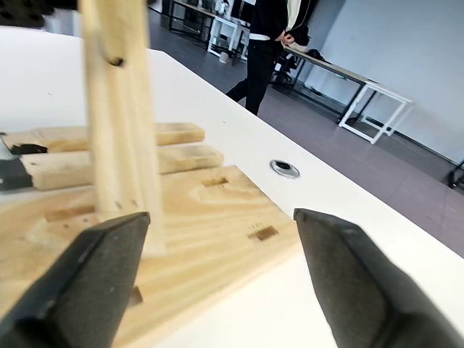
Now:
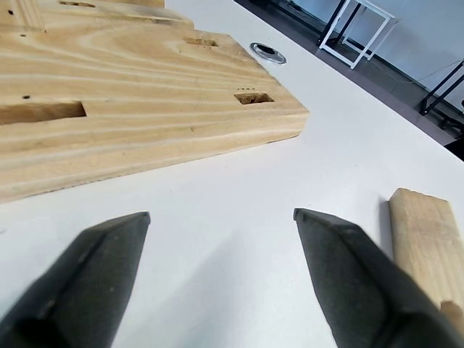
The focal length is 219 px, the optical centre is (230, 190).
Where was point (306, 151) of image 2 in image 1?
hidden
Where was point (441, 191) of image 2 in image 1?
[449, 312]
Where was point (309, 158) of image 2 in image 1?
hidden
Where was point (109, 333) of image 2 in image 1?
on the gripper
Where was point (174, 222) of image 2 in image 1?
out of view
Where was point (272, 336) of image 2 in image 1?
out of view
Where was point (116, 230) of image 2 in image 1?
on the gripper
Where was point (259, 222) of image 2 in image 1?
out of view
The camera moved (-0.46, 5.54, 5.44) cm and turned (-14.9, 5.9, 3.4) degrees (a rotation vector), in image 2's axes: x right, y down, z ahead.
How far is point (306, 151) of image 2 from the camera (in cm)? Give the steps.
In image 1: hidden, so can't triangulate
Depth by eye ≈ 21.6 cm
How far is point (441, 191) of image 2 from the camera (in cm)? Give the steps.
In image 1: (449, 312)
Lens distortion: too large to triangulate
Depth by eye ≈ 24.7 cm
